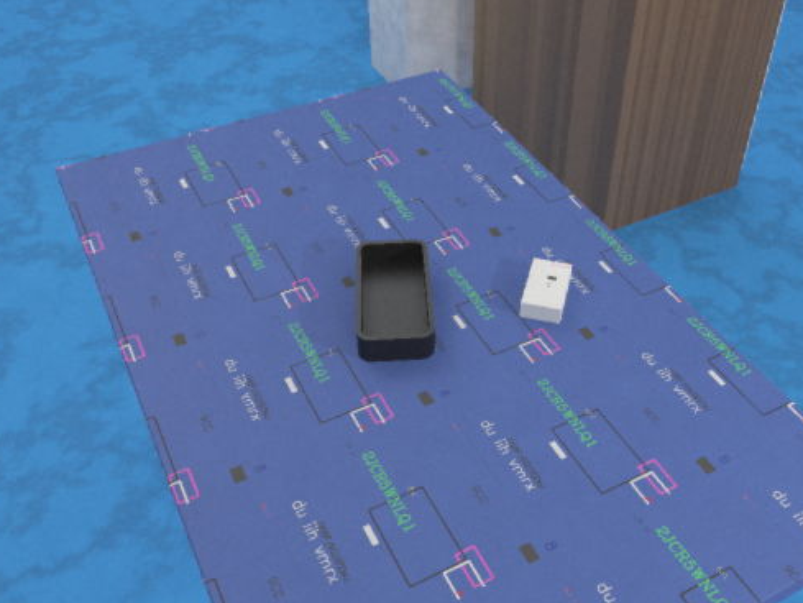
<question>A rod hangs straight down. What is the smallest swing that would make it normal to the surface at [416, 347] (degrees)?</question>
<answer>90</answer>
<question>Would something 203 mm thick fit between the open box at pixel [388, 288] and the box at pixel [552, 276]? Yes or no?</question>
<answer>No</answer>
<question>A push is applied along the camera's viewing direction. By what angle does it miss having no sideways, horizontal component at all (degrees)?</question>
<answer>46</answer>
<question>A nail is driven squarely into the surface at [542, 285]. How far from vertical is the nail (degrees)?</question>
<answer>0</answer>
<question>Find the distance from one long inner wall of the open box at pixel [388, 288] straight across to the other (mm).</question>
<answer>80</answer>
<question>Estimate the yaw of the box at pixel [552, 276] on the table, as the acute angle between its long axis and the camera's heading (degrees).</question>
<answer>18</answer>
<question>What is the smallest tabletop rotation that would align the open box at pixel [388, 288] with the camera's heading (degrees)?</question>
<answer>1</answer>
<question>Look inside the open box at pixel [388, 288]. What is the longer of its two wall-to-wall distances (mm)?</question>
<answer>167</answer>
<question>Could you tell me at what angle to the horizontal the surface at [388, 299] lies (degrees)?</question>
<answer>0</answer>
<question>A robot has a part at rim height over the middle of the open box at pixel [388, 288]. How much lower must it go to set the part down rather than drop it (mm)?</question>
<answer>31</answer>
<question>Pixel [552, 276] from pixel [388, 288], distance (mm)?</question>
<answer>210</answer>
